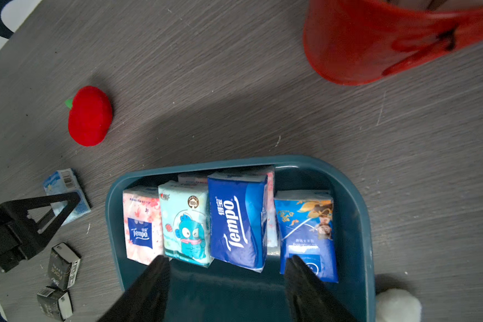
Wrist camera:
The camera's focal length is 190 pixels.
Is a small leftward camera yaw a good way to centre the red cup at <377, 42>?
A. yes
B. no
=> B. no
Would pulling the red cup at <377, 42> to the right bring it closer to the centre of the photo?
A. yes
B. no
=> B. no
